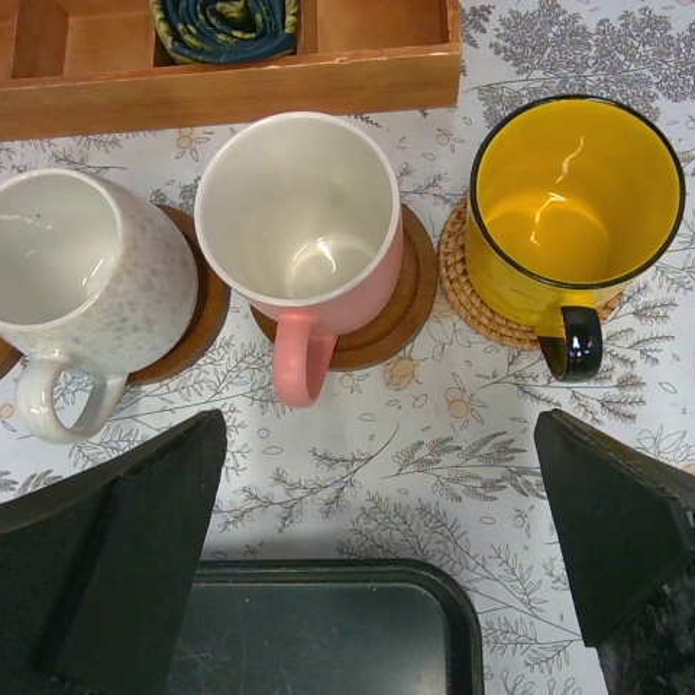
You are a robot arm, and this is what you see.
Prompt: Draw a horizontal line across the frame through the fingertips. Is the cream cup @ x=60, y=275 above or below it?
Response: above

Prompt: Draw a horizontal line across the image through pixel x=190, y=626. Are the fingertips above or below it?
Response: above

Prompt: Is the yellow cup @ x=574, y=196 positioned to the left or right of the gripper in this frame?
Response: right

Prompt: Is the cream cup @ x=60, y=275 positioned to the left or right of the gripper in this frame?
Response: left

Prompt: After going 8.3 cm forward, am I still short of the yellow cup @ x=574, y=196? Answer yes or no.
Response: yes

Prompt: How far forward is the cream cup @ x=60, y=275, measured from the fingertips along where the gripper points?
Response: 14.6 cm

